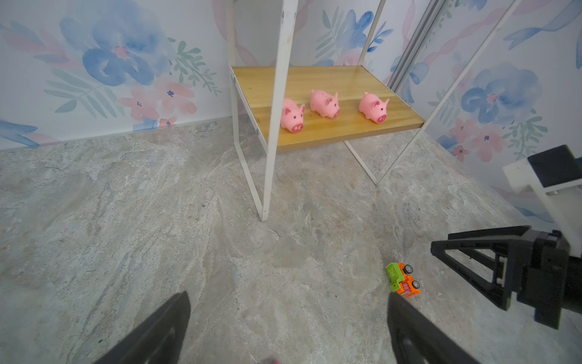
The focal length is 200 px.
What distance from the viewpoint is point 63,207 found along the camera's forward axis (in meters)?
0.327

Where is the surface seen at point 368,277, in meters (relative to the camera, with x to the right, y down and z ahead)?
(0.138, 0.143, 0.343)

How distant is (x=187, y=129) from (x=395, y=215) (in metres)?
0.499

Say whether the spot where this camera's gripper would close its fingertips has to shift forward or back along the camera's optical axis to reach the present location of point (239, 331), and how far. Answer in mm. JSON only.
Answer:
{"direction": "forward", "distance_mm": 177}

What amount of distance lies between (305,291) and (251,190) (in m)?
0.197

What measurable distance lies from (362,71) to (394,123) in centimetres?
17.2

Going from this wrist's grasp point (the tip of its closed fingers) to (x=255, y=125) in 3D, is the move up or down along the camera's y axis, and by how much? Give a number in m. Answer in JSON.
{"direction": "up", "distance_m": 0.128}

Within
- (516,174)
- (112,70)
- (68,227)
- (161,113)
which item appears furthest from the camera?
(161,113)

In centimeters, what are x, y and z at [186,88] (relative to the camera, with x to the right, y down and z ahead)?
(-22.8, -20.7, 46.4)

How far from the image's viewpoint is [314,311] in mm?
299

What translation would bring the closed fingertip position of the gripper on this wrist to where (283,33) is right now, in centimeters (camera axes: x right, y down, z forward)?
(-0.2, -16.5, 7.0)

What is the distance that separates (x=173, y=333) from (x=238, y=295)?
9.26 inches

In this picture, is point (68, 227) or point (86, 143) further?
point (86, 143)

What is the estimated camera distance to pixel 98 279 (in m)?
0.278

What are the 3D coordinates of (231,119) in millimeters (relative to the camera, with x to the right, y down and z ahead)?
(-143, -161, 526)

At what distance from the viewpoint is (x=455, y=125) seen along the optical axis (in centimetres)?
64.1

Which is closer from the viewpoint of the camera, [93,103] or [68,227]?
[68,227]

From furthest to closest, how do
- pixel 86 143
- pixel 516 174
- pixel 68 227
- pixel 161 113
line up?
pixel 161 113, pixel 86 143, pixel 68 227, pixel 516 174

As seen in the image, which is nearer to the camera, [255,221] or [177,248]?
[177,248]

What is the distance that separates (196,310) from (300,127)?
269 millimetres

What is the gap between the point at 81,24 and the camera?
12.85 inches

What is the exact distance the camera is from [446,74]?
63.2cm

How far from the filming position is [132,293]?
0.276 metres

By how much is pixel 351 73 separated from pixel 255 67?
0.197 meters

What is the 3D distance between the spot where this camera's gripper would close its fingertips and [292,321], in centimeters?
23.1

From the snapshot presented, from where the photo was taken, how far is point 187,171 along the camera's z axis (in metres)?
0.408

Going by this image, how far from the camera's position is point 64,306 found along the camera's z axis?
25.6 centimetres
